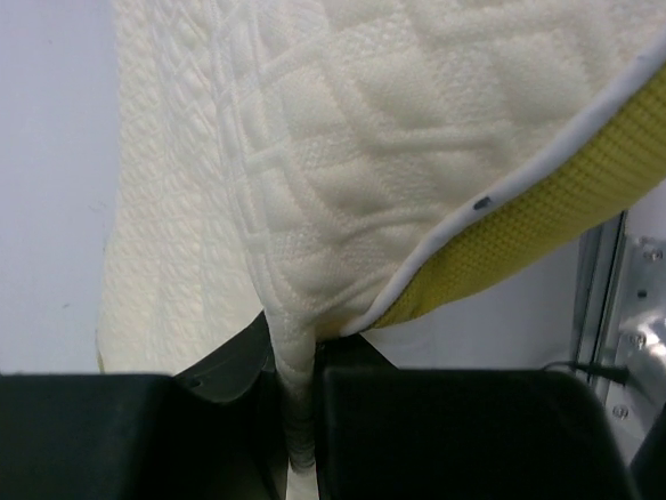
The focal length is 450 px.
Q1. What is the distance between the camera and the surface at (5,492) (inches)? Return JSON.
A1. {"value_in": 1.1}

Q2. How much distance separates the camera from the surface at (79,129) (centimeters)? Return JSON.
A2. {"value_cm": 44.8}

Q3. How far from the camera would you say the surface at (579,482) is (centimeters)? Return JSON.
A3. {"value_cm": 2.9}

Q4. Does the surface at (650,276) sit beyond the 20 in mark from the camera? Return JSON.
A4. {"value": false}

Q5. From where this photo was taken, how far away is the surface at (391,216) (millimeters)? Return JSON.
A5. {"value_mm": 77}

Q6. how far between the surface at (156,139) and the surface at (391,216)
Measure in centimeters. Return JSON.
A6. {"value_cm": 18.4}

